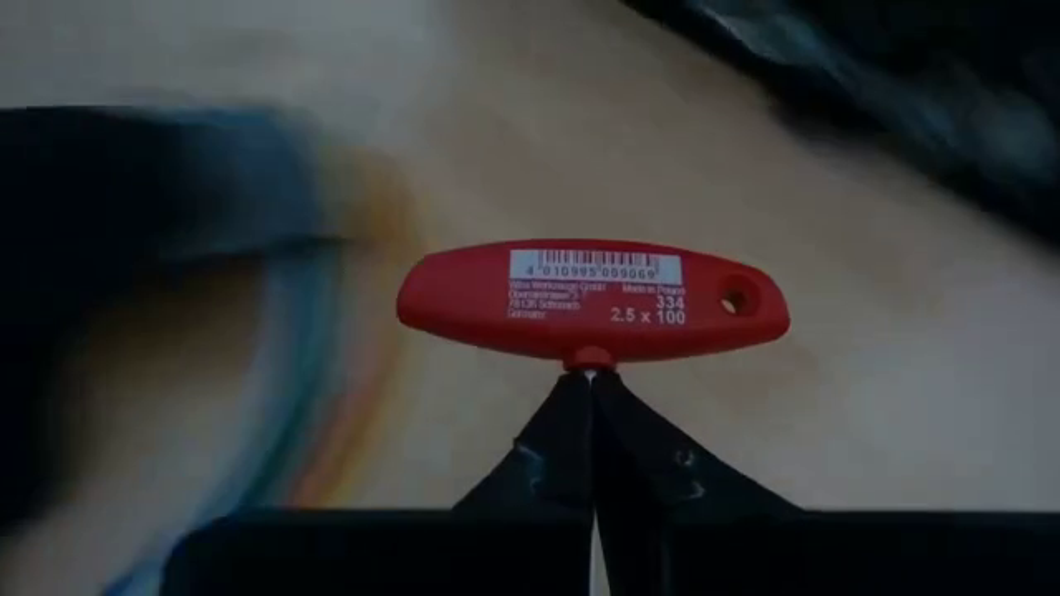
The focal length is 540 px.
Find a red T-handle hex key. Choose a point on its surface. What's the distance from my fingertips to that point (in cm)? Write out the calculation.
Where the fingertips would meet: at (590, 394), depth ≈ 10.9 cm
Red T-handle hex key: at (592, 298), depth ≈ 10.5 cm
Ahead = object depth - fingertip depth = 10.5 - 10.9 = -0.4 cm
Right of the fingertips ≈ 0.0 cm
Down from the fingertips ≈ -1.9 cm
Straight-line distance = √(ahead² + right² + down²) = √((-0.4)² + 0.0² + (-1.9)²) = 1.9 cm
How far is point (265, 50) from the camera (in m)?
0.259
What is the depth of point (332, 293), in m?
0.189
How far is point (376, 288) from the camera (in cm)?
19.2
